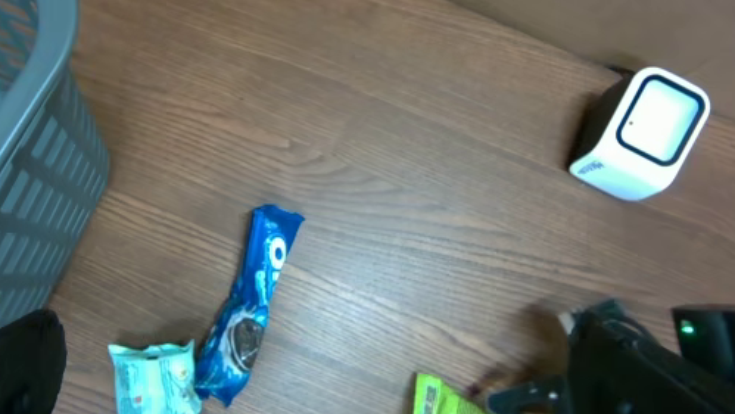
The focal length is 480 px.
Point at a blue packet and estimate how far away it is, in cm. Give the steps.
Position in the image: (230, 349)
Opposite edges: (213, 396), (283, 210)
Size in the image = √((283 - 213)² + (396 - 210)²) = 199 px
Real size ≈ 18.1 cm
Depth = focal length · real size / size in the image = 480 · 18.1 / 199 = 43.7 cm
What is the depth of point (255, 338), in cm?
44.6
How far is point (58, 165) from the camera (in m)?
0.329
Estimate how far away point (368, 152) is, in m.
0.536
